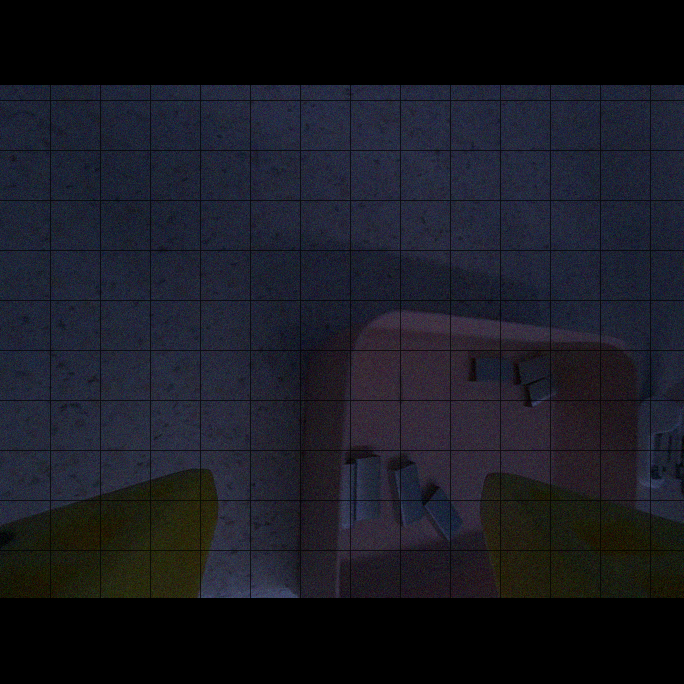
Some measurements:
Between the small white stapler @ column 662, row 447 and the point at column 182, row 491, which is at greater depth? small white stapler @ column 662, row 447
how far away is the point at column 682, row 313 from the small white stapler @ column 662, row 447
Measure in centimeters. 12.6
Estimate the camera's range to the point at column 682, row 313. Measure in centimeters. 34.5
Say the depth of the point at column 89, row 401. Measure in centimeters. 13.4
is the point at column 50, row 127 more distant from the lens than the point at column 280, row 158 nope
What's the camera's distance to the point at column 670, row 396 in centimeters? 29.1
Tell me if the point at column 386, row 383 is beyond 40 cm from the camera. nope
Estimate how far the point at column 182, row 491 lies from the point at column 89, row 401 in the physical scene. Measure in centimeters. 7.7
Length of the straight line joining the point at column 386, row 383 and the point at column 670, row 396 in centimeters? 23.6
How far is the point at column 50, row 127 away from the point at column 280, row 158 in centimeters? 7.7
